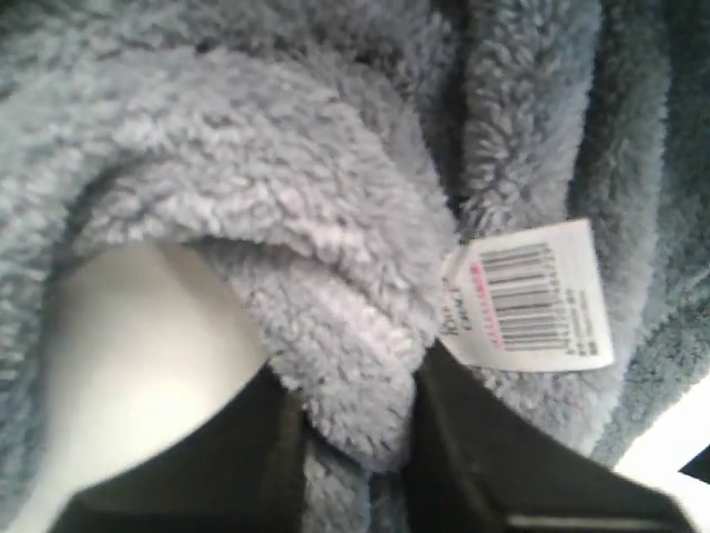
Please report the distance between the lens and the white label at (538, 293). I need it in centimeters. about 9.7cm
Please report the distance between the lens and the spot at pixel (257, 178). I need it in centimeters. about 7.7cm
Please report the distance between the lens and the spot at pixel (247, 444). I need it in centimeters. about 7.1cm
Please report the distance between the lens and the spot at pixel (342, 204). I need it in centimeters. about 8.2cm
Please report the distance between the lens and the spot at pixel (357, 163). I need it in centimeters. about 8.5cm
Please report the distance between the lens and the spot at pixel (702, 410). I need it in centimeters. about 15.5cm
